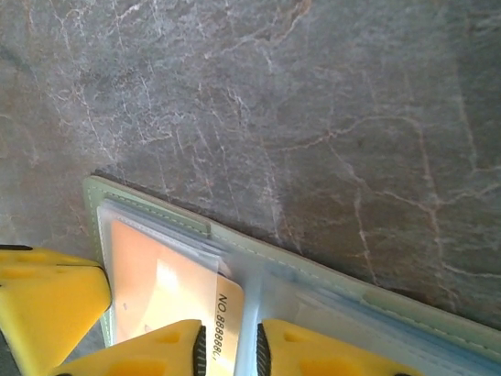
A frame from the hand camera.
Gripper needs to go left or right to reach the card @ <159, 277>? Left.
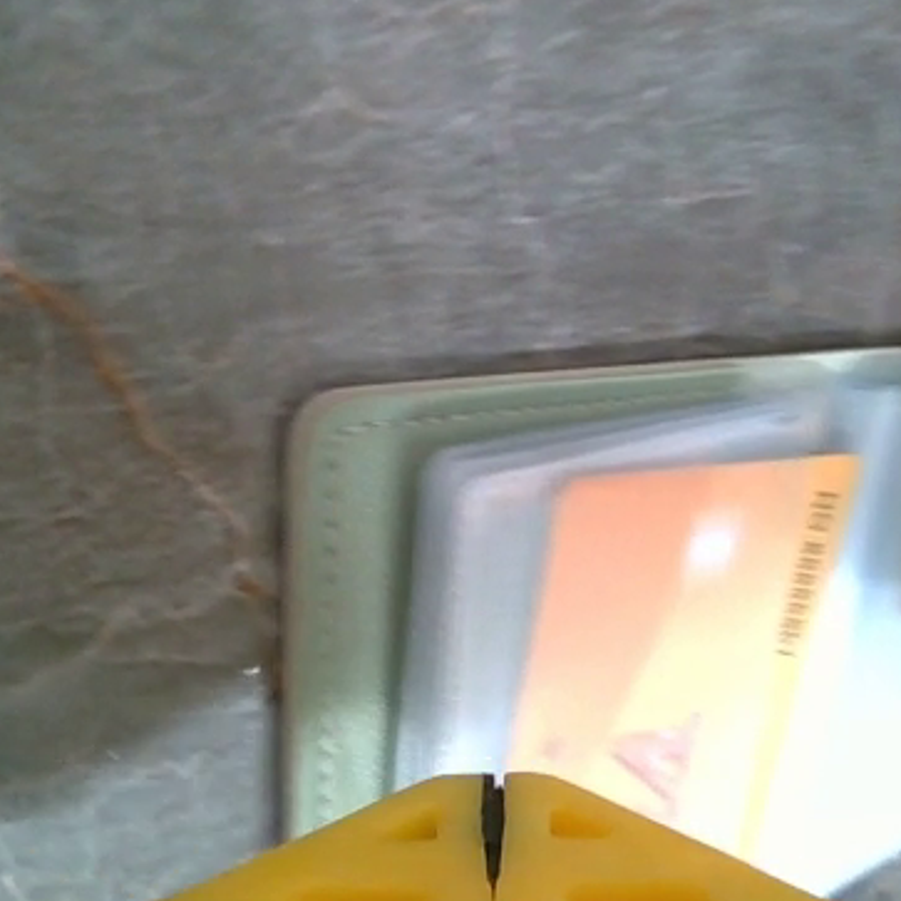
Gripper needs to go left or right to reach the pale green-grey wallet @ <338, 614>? Left.
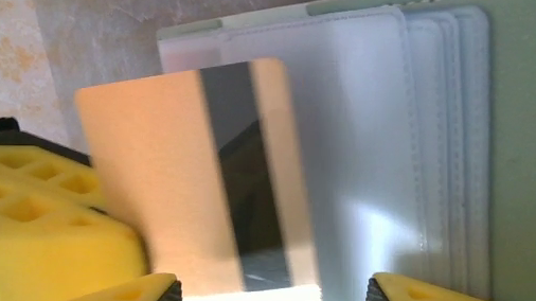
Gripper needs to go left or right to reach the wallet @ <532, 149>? Right.
